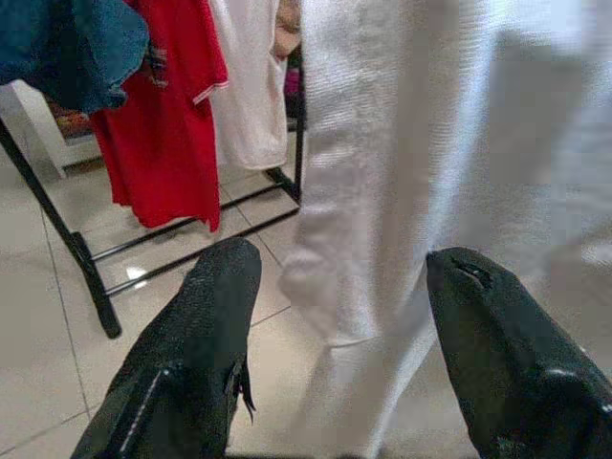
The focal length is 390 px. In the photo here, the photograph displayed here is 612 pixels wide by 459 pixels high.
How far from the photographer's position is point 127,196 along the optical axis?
0.941 metres

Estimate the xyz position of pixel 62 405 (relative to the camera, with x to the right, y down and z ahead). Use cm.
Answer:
(-53.1, 37.2, 82.7)

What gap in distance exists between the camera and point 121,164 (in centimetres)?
86.1

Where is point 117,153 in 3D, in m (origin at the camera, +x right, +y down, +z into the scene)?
(-0.425, -0.174, 0.847)

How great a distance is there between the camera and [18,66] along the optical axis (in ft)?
2.020

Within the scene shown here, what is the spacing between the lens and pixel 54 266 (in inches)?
40.38

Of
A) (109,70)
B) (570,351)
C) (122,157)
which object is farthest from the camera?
(122,157)

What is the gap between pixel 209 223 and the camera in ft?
3.257

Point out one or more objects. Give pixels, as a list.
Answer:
- white cloth (431, 143)

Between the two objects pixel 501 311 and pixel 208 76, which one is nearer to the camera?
pixel 501 311

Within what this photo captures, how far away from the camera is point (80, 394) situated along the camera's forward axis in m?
0.840

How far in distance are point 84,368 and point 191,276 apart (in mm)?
975

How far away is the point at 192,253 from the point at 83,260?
26.3cm

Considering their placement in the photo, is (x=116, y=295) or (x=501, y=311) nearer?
(x=501, y=311)

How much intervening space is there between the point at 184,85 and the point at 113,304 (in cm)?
57.3

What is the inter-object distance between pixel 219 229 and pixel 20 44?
653mm

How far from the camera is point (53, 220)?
0.825 metres

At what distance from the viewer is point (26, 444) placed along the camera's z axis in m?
0.787
